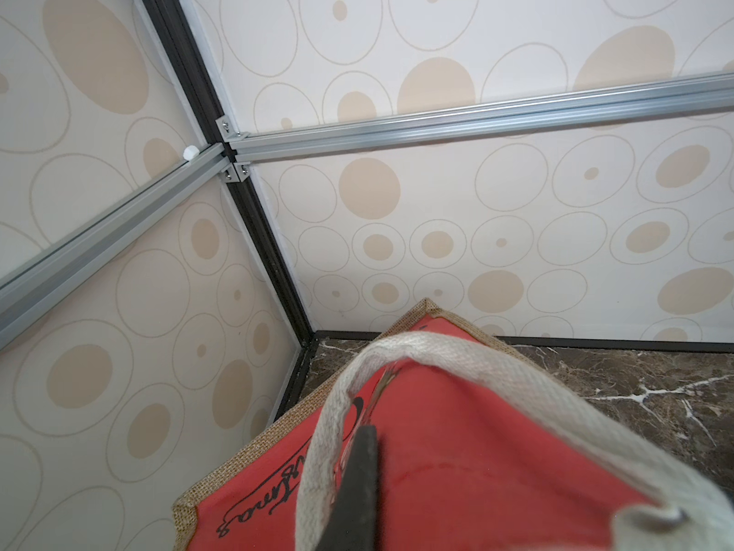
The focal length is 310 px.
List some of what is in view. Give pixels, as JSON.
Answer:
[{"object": "red panel", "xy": [464, 467]}, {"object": "rope handle", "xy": [464, 367]}]

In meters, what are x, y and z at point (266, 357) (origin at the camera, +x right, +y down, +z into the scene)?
(-0.204, 0.156, 0.639)

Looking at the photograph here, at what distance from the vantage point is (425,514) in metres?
0.065

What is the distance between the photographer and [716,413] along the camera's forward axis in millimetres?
468

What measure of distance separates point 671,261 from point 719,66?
0.283 metres

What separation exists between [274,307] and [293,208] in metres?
0.216

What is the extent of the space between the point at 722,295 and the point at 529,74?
1.705 feet

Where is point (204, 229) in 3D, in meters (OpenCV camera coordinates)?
(-0.248, -0.067, 0.483)

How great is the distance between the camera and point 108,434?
13.48 inches

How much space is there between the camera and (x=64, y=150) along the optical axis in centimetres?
30.4

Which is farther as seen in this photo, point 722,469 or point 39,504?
point 722,469

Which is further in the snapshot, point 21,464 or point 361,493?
point 21,464

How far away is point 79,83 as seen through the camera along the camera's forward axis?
0.318m

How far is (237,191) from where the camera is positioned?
0.532 metres

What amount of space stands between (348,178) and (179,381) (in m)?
0.374

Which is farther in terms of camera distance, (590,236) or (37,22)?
(590,236)

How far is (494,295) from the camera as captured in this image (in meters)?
0.612

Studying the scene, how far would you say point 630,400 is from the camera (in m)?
0.506
